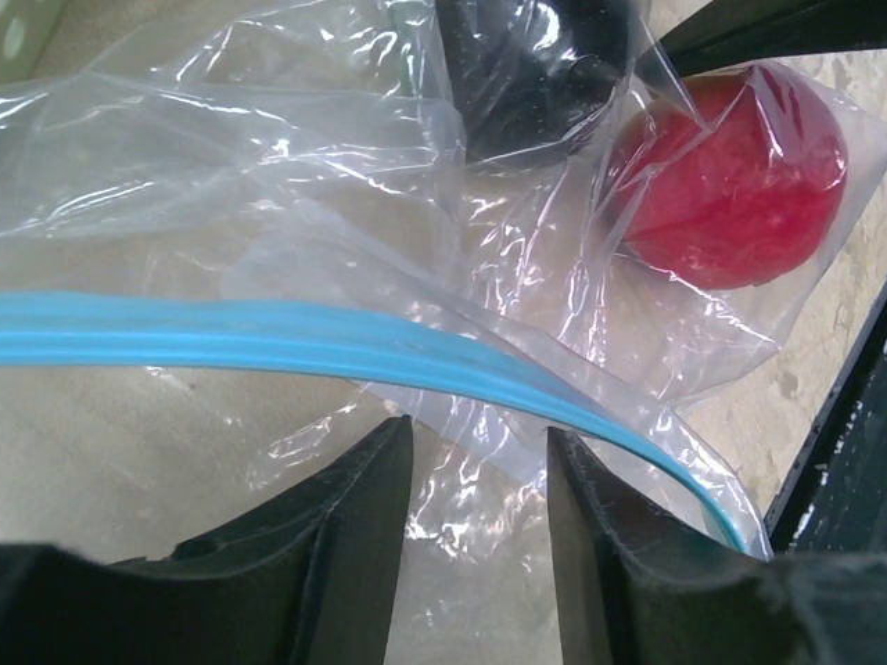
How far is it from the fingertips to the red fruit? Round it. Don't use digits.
Ten centimetres

